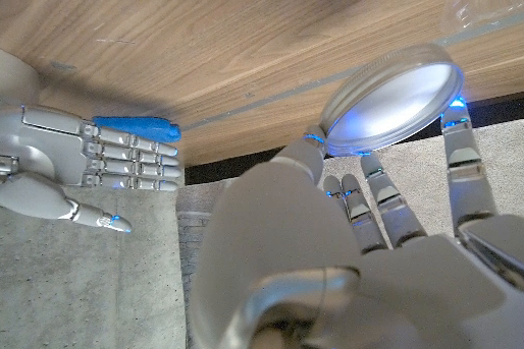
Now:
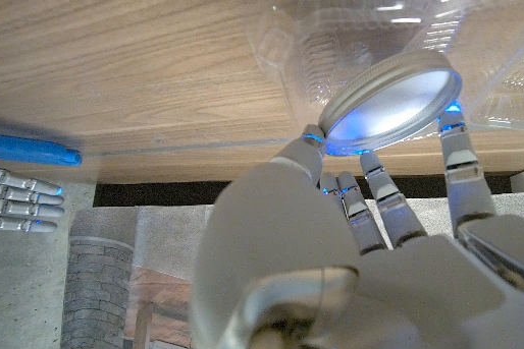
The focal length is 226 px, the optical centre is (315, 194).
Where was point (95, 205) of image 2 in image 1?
[188, 184]
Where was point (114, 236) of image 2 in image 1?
[208, 209]
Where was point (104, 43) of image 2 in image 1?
out of view
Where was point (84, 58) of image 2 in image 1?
out of view
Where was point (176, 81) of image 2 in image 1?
out of view
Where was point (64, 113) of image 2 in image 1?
[175, 72]
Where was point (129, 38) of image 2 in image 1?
out of view
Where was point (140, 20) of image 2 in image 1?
out of view
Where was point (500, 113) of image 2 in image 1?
out of view
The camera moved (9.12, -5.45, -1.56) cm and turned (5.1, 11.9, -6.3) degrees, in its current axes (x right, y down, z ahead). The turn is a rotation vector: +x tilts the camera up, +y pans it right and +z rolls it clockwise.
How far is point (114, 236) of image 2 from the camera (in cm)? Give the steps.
Match in image 1: (208, 209)
Lens distortion: small
Corrected for the turn = (208, 209) rotated by (-5.1, -11.9, 6.3) degrees = (140, 216)
Parallax in x = 140 - 114 = 26 px
Pixels from centre = 140 - 315 = -175 px
Depth = (focal length * move right - pixels from centre * move ahead) / parallax = (226 * 9.12 - (-175) * (-1.56)) / 26 = (2061.12 - 273) / 26 = 1788.12 / 26 = 68.8 cm
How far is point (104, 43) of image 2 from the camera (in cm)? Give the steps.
Match in image 1: out of view, so can't triangulate
Estimated depth ≈ 18.4 cm
